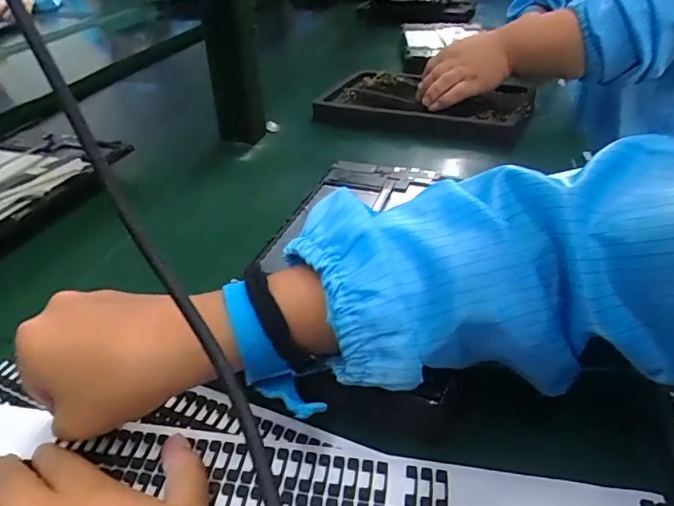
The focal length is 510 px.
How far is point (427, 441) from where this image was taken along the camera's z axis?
0.834 ft

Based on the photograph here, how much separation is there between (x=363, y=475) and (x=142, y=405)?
10.6 centimetres

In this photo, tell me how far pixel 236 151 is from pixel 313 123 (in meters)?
0.10

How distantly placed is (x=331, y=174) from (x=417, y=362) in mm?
256

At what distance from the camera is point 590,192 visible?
0.22 meters

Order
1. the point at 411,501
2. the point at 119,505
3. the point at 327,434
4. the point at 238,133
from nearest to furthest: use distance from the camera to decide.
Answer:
the point at 119,505 < the point at 411,501 < the point at 327,434 < the point at 238,133

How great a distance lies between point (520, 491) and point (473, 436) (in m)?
0.03

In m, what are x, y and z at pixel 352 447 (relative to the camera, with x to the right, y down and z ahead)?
(0.008, 0.097, 0.254)

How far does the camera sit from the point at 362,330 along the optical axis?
0.694 ft

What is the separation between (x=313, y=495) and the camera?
23.1 cm

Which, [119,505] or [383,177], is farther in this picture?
[383,177]

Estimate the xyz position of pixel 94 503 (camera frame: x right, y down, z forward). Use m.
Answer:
(-0.095, 0.098, 0.198)

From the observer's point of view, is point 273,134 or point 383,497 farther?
point 273,134

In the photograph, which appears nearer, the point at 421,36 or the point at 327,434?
the point at 327,434

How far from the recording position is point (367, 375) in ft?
0.73

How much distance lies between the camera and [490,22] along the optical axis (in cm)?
123.2

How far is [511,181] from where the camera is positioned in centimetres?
22.8

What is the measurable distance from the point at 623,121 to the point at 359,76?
13.58 inches

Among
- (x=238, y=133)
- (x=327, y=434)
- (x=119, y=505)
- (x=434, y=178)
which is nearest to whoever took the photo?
(x=119, y=505)

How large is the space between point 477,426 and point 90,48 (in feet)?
6.65

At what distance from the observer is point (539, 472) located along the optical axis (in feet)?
0.79

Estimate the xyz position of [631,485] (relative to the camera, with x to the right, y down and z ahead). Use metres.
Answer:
(0.137, 0.108, 0.236)

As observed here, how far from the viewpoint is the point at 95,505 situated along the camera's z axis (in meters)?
0.20
